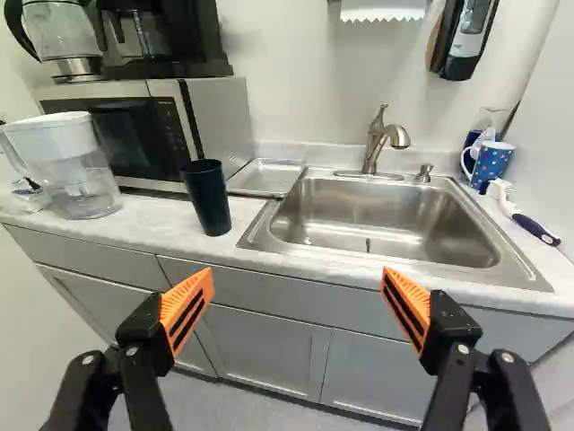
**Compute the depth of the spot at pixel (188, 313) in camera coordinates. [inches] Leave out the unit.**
5.6

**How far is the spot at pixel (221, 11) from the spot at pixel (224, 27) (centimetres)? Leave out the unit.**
4.5

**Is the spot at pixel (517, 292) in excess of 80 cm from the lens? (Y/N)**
N

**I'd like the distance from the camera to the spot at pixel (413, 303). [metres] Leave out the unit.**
0.131

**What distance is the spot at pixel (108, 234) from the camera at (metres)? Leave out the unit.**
0.542

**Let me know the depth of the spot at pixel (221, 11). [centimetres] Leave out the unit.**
71.7

